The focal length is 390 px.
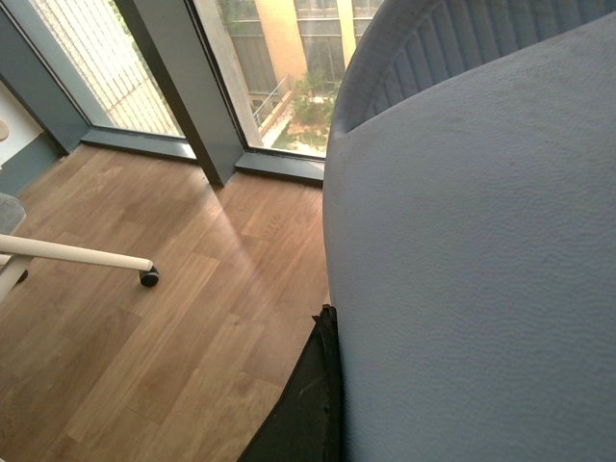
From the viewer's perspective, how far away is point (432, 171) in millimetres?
70

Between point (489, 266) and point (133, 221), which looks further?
point (133, 221)

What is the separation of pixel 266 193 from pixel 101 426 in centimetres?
73.7

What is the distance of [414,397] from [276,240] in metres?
0.997

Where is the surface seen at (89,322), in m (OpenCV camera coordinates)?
(-0.585, 0.232, 1.020)

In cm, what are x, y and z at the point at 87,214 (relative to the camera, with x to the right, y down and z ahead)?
(-77.3, -7.8, 133.7)

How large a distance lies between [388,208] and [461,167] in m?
0.015

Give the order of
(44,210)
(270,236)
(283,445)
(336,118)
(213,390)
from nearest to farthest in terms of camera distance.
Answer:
(283,445) < (336,118) < (213,390) < (270,236) < (44,210)

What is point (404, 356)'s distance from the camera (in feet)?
0.224

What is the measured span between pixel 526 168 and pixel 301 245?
965mm

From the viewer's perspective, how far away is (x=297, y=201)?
1147mm

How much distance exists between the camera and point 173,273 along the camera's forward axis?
3.491 feet

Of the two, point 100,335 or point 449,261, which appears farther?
point 100,335

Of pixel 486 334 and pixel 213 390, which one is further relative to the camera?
pixel 213 390

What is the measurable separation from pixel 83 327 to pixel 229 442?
1.782ft

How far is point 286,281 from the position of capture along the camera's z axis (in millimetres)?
957

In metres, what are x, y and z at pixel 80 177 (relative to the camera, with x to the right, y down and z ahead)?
(-0.899, -0.232, 1.507)

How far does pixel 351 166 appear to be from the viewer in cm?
8.8

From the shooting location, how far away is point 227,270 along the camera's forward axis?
3.361ft

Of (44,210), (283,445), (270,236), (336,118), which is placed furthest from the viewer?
(44,210)

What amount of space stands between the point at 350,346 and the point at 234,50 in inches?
47.54

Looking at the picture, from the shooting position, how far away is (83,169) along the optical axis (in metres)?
1.542

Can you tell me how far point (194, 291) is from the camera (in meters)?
1.006
